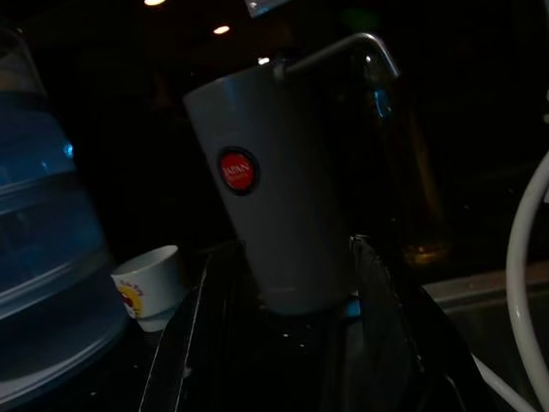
How much distance separates the camera from the point at (x=164, y=393)? -> 63 mm
Please report the distance between the lens and the point at (x=197, y=314). -> 77 mm
What's the camera's distance to the point at (x=101, y=241)? -> 531 mm
How far off is the point at (x=112, y=273) from whoever took this picture? -> 504 mm
Hey, which is nearer the camera, the point at (x=160, y=285) or the point at (x=274, y=275)? -> The point at (x=274, y=275)
How far is the point at (x=44, y=198) from me, looking through this camera? -> 466 mm
